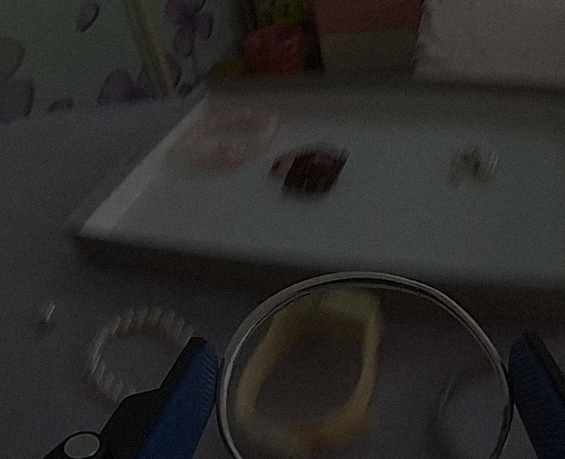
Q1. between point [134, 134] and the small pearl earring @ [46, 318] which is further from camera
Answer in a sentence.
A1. That's point [134, 134].

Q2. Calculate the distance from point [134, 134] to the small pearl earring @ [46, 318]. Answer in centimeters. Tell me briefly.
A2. ~24.0 centimetres

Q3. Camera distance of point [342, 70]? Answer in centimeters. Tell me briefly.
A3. Estimated at 205.1 centimetres.

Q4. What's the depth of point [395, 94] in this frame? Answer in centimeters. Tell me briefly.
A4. 38.9 centimetres or so.

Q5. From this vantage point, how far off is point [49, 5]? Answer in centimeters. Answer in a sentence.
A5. The depth is 121.5 centimetres.

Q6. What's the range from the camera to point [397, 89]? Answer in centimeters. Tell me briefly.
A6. Looks like 38.7 centimetres.

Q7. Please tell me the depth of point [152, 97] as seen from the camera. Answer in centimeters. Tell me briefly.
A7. Roughly 171.1 centimetres from the viewpoint.

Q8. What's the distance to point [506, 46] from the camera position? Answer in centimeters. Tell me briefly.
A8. Estimated at 115.2 centimetres.

